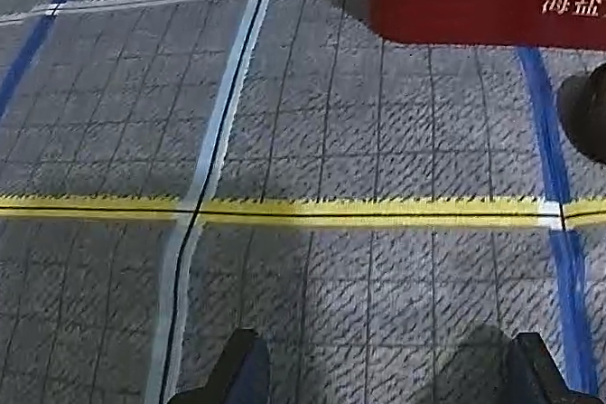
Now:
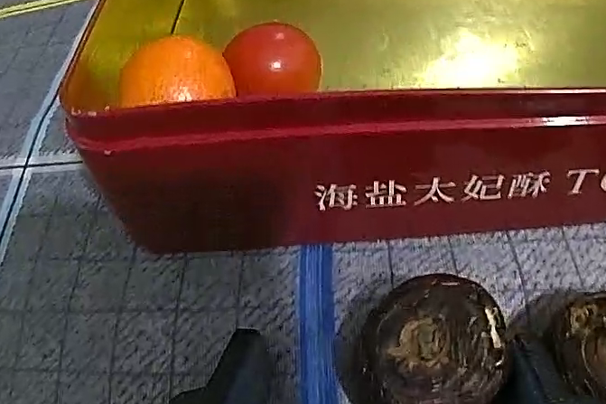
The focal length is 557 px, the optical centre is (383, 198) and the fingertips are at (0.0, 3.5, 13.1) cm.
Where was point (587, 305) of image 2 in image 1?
out of view
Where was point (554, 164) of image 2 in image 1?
out of view
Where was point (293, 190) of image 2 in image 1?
out of view
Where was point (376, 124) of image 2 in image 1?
out of view
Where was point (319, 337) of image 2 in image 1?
[542, 95]
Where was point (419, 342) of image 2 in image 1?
out of view
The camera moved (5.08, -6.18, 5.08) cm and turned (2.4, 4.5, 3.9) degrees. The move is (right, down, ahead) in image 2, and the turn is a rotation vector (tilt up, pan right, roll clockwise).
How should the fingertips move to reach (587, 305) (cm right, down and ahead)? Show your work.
In image 1: out of view, so can't triangulate
Depth by eye ≈ 11.7 cm
Right of the camera ≈ 4.6 cm
Down from the camera ≈ 2.4 cm
From the fingertips = (right, down, depth) - fingertips = (4.6, 2.4, 11.7) - (0.0, 3.5, 13.1) = (4.6, -1.1, -1.4) cm
Between the fingers? maybe
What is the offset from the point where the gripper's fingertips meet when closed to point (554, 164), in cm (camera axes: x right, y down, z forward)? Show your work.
In image 1: out of view, so can't triangulate
Depth by eye ≈ 12.5 cm
Right of the camera ≈ 4.0 cm
Down from the camera ≈ -0.8 cm
From the fingertips = (right, down, depth) - fingertips = (4.0, -0.8, 12.5) - (0.0, 3.5, 13.1) = (4.0, -4.3, -0.6) cm
Between the fingers? no
